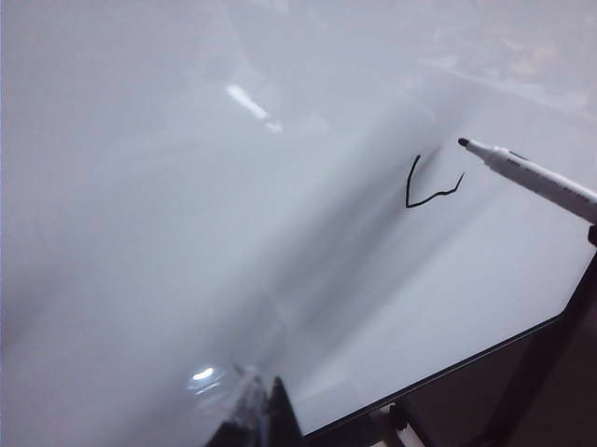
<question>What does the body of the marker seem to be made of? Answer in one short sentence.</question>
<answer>It seems to be made of plastic.</answer>
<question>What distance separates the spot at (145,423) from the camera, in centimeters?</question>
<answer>31.0</answer>
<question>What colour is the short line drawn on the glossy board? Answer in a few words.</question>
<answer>Black.</answer>
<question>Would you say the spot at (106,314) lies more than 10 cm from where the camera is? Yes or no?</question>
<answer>Yes</answer>
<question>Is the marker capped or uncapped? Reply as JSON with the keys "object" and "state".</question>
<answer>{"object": "marker", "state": "uncapped"}</answer>
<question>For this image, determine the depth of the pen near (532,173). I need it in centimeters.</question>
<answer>23.9</answer>
